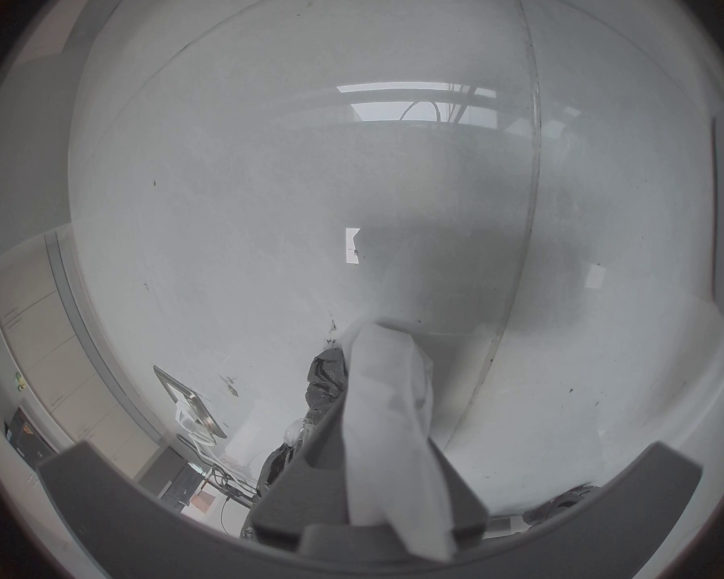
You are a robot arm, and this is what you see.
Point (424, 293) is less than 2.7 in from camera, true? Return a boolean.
False
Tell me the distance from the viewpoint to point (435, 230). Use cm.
~8.2 cm
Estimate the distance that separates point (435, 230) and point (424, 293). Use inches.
~1.2 in
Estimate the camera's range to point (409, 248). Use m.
~0.089 m
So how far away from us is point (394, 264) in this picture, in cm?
~9.4 cm
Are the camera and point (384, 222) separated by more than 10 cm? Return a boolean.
False
